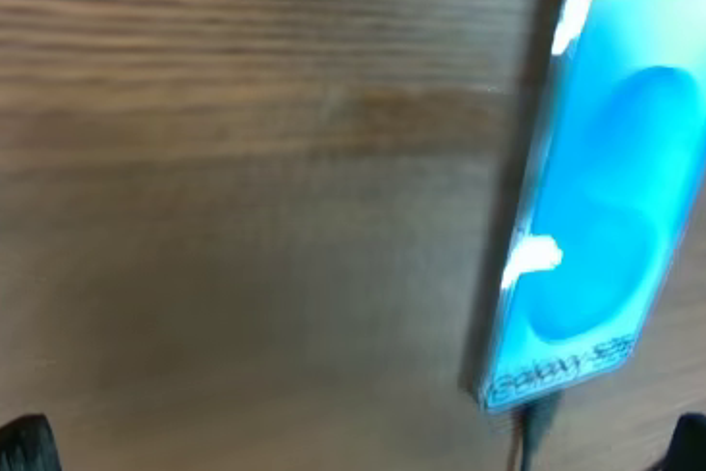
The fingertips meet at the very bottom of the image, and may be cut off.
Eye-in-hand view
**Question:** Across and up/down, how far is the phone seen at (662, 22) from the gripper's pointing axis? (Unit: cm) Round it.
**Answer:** right by 7; up by 5

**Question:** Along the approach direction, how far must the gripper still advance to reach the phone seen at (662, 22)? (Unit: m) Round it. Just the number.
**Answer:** 0.09

